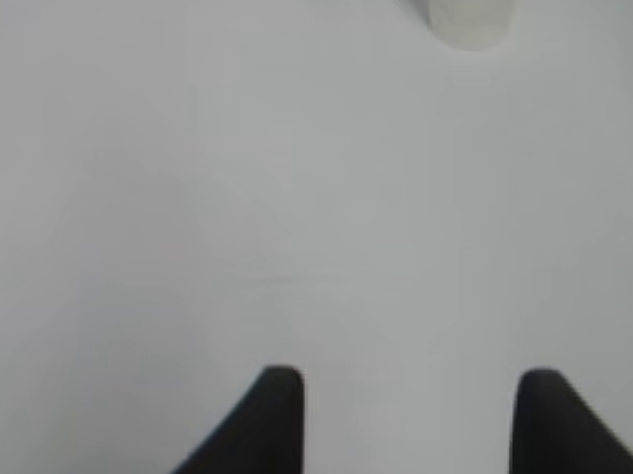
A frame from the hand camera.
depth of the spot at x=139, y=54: 507 mm.
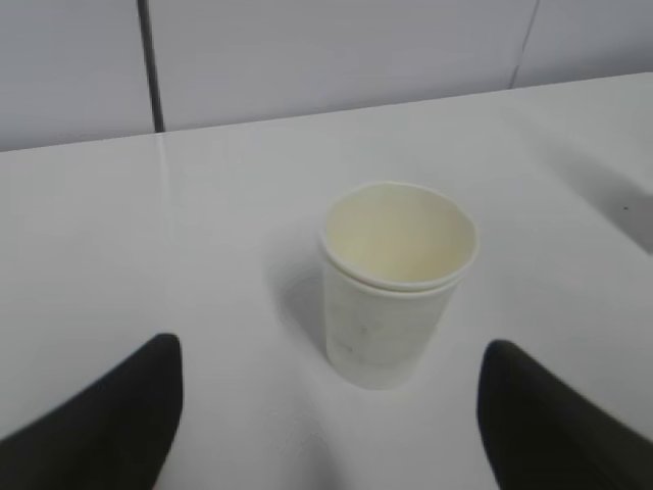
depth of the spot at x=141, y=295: 290 mm.
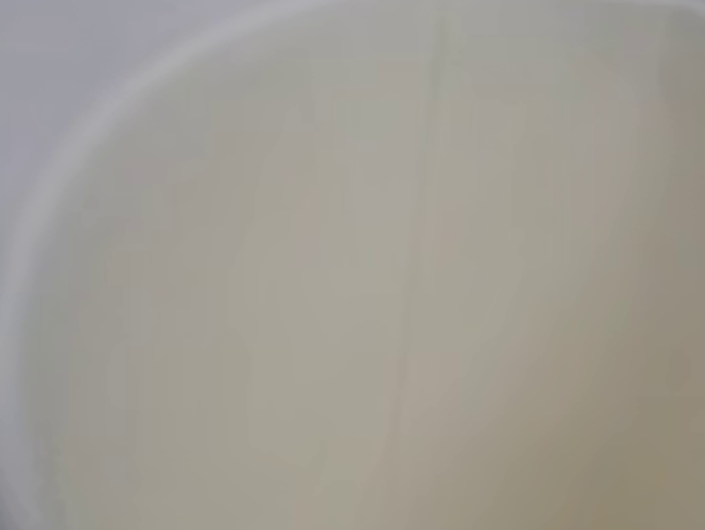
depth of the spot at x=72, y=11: 280 mm.
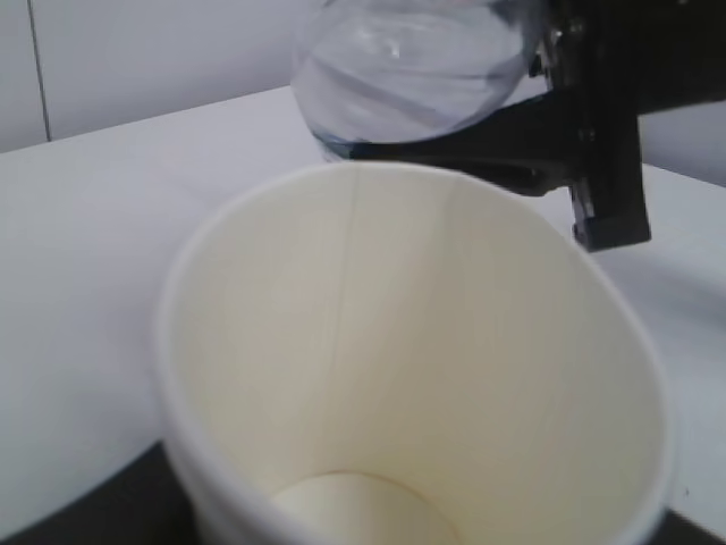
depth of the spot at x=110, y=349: 230 mm.
